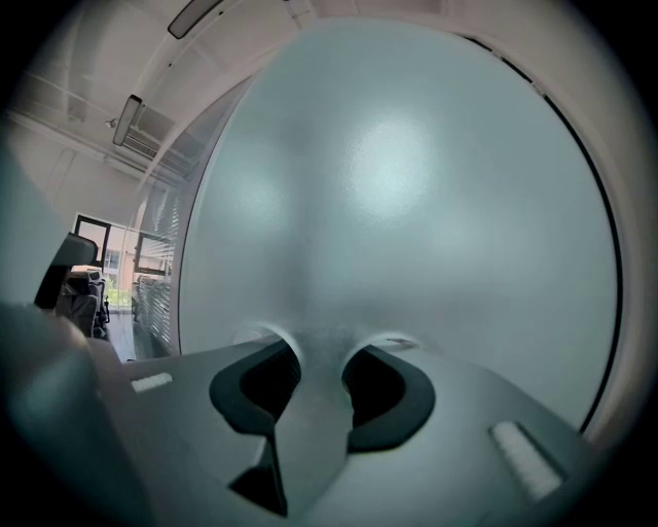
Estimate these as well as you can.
Checking the spot at (x=212, y=190) against the spot at (x=362, y=209), the farther from the camera turns out to be the spot at (x=212, y=190).
The depth of the spot at (x=411, y=219) is 0.22 m.
The spot at (x=335, y=172) lies at a distance from the spot at (x=342, y=149) of about 0.06 m.
The camera sees the spot at (x=335, y=172) at a depth of 0.28 m.
The camera is separated from the spot at (x=364, y=220) by 0.25 m.
The spot at (x=411, y=219) and the spot at (x=364, y=220) sit about 0.08 m from each other.
